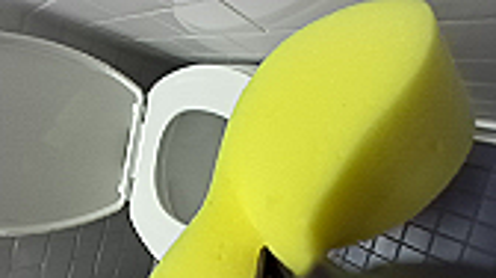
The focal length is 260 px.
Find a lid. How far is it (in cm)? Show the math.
Pixel: (72, 102)
Endpoints: (70, 51), (70, 226)
Span in pixels = 226 − 51 = 175 px
Physical span ≈ 34.9 cm
Depth = focal length × physical span / span in pixels = 260 × 34.9 / 175 = 51.9 cm
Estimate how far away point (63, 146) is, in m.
0.515
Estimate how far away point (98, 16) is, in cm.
44.8
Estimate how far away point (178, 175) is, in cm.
59.9
